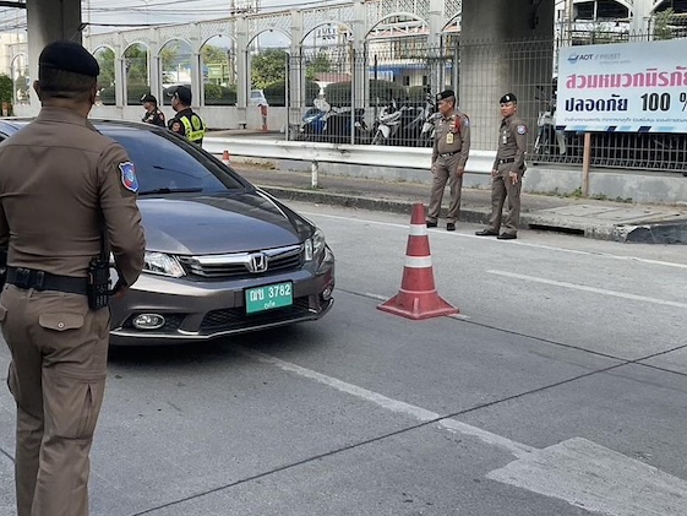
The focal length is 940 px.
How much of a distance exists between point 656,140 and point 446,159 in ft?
12.9

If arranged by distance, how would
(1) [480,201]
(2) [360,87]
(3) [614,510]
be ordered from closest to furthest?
1. (3) [614,510]
2. (1) [480,201]
3. (2) [360,87]

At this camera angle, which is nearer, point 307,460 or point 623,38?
point 307,460

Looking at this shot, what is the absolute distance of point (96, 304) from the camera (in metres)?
3.19

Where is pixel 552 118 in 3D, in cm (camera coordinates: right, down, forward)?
(349, -234, 1579)

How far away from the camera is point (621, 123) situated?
14.2 meters

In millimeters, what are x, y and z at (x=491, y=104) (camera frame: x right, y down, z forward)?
(2560, -2658, 16295)

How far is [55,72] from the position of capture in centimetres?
313

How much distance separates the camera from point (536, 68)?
1628cm

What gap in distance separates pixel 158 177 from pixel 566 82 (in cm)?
967

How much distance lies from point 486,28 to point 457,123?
5.13 meters

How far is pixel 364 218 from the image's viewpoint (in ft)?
43.9

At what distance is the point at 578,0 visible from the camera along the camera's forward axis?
37.2m

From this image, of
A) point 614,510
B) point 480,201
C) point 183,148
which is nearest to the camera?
point 614,510

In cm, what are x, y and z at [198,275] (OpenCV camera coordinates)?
(-88, 10, 565)

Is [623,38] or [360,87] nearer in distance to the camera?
[623,38]

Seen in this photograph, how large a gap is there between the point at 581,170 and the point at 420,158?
269 cm

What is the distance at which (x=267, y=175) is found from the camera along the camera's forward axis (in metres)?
18.4

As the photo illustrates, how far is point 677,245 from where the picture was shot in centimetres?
1141

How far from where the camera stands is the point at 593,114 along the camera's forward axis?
14.5 metres

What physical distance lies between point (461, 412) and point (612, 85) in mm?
10256

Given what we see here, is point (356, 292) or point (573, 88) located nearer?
point (356, 292)

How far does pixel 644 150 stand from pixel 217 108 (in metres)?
30.1
